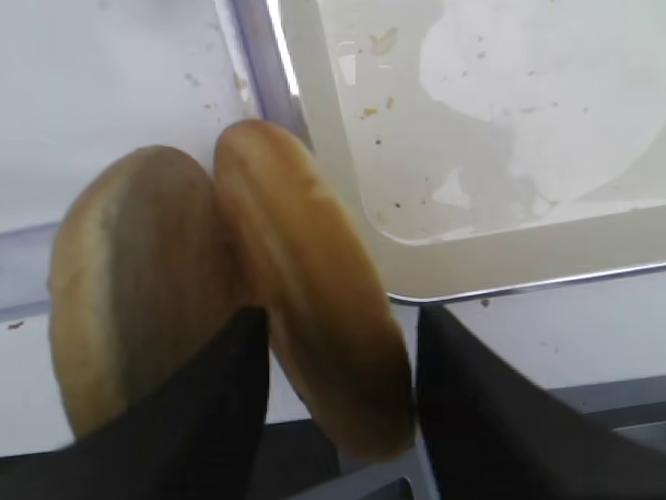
Can you estimate how far the tray at (x=514, y=265) is from the surface at (x=42, y=381)?
A: 29cm B: 20cm
-> B
Which has more distance from the camera: the surface at (x=171, y=187) or the surface at (x=530, y=278)?
A: the surface at (x=530, y=278) B: the surface at (x=171, y=187)
-> A
How much distance separates the camera from the tray at (x=514, y=265)?
A: 17cm B: 30cm
-> A
does the camera sit more than 9cm from the surface at (x=371, y=365)
A: No B: Yes
-> B
the surface at (x=42, y=381) or the surface at (x=197, y=78) nearer to camera
A: the surface at (x=42, y=381) B: the surface at (x=197, y=78)
-> B
From the camera, how far is the surface at (x=510, y=153)?
A: 18cm B: 39cm C: 26cm
-> A
Tell me how far it is between the surface at (x=197, y=78) and the surface at (x=171, y=187).
A: 11cm B: 5cm
-> B
depth of the surface at (x=503, y=96)
A: 41cm B: 26cm C: 17cm
-> C
